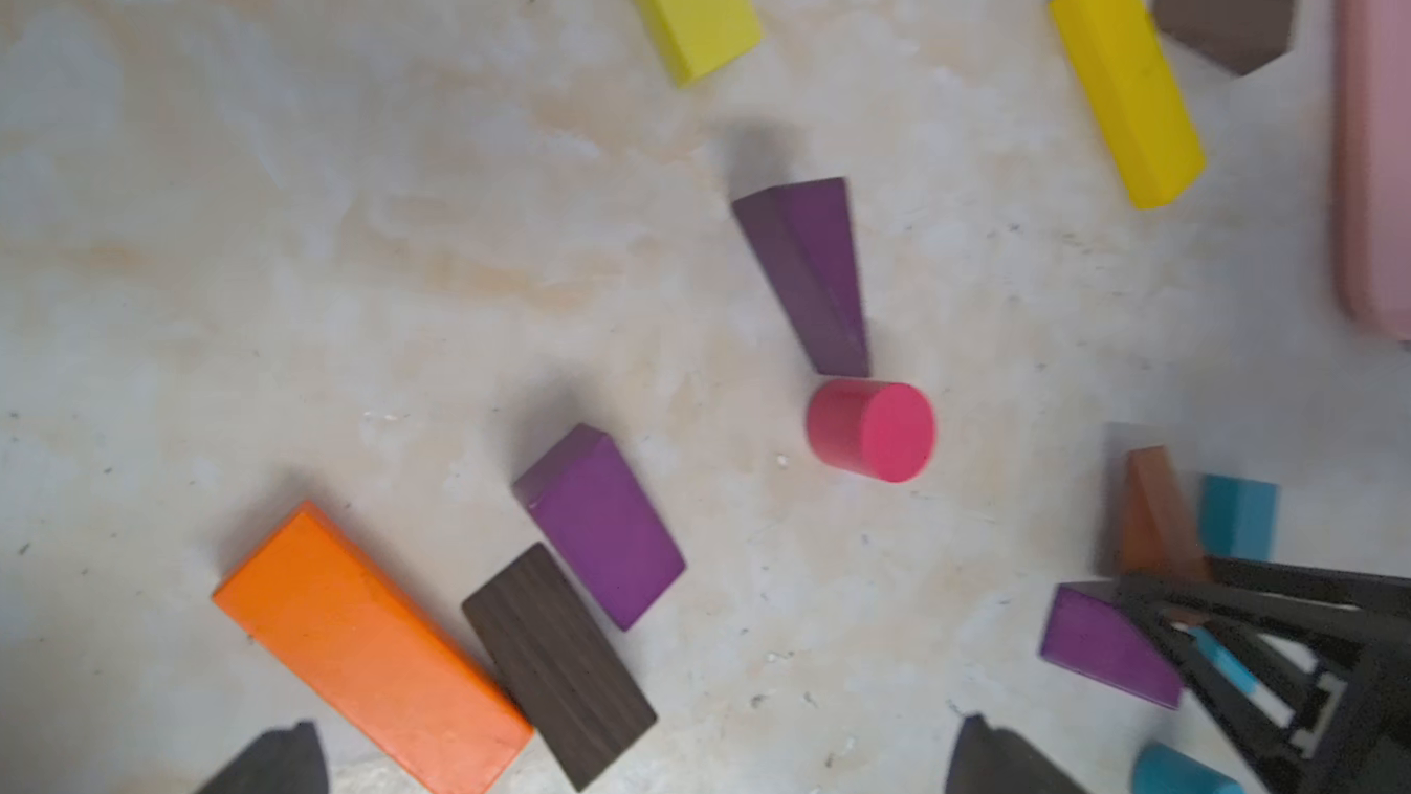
### What's the end-to-end length of the orange bar at (310, 596), in centimetres?
8.8

### Identify whichever of the pink cylinder at (868, 422) and the orange bar at (310, 596) lies farther from the camera.
pink cylinder

### In this picture, how far from the camera is the small purple block at (582, 495), in centimetres?
19.6

